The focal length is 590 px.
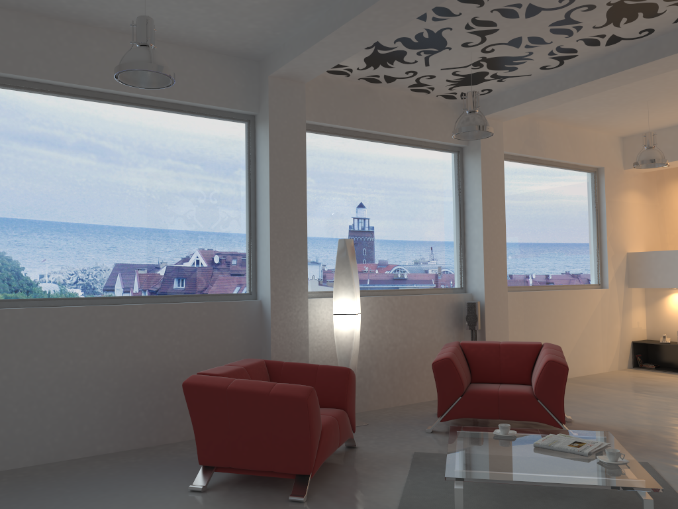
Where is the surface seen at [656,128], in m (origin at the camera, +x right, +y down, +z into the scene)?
(4.57, -1.82, 8.45)

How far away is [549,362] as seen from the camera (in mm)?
4990

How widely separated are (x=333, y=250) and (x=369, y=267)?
1.62 ft

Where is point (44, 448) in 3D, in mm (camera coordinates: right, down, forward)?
(-2271, 1495, 4532)

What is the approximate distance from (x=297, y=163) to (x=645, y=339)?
657cm

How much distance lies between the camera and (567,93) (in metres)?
6.15

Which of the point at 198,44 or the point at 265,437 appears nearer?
the point at 265,437

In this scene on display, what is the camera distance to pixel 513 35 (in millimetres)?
5155

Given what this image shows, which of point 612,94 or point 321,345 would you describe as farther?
point 612,94

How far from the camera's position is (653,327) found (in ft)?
29.6

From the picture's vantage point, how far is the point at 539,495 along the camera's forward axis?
368 centimetres

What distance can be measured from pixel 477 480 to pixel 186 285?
317 cm

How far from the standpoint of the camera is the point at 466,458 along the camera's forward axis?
11.6 ft

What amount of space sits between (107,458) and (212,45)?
3.61 m

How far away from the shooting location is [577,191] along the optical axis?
853 centimetres

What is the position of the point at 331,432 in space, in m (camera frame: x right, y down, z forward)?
(-0.05, 1.24, 4.08)

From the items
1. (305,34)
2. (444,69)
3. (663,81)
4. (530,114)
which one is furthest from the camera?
(530,114)

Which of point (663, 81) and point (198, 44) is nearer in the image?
point (198, 44)

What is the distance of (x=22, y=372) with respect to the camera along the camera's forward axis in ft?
14.7

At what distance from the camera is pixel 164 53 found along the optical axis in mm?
5183

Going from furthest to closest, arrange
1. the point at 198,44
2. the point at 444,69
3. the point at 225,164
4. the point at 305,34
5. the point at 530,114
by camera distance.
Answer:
1. the point at 530,114
2. the point at 444,69
3. the point at 225,164
4. the point at 198,44
5. the point at 305,34

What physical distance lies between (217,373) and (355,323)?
1.75 m

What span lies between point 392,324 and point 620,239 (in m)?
4.50
